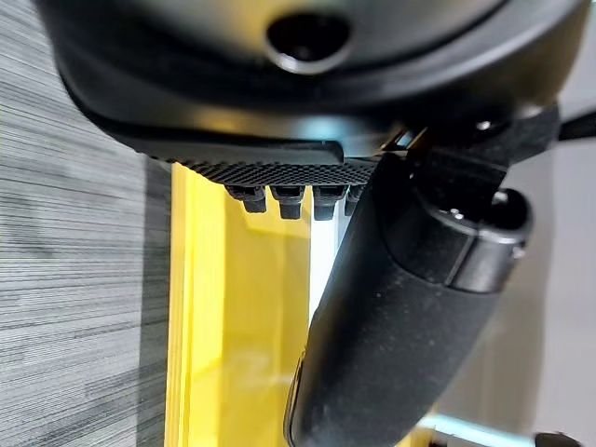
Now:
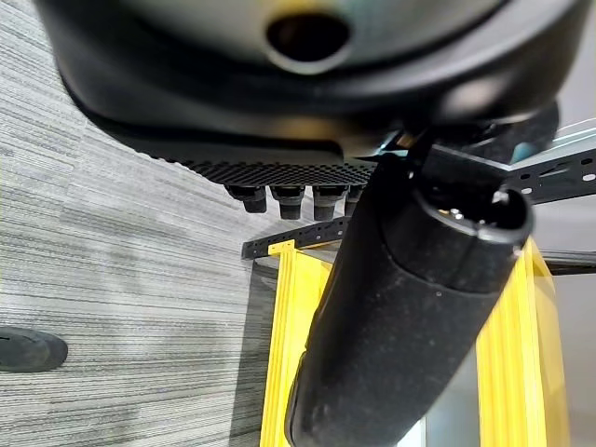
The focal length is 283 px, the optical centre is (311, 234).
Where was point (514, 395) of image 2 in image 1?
hidden
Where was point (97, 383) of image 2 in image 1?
out of view
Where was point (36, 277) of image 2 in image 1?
out of view
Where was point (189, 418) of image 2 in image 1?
[80, 308]
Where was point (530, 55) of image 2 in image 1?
on the gripper
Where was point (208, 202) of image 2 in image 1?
hidden
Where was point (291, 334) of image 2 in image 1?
[187, 210]
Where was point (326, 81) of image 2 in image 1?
on the gripper
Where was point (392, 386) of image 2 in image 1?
on the gripper
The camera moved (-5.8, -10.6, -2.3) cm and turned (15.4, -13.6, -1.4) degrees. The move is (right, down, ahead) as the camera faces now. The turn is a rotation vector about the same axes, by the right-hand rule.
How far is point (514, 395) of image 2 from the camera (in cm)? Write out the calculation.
Match in image 1: hidden, so can't triangulate
Estimated depth: about 30.0 cm
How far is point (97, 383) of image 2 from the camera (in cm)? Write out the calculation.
Match in image 1: out of view, so can't triangulate
Estimated depth: about 51.1 cm
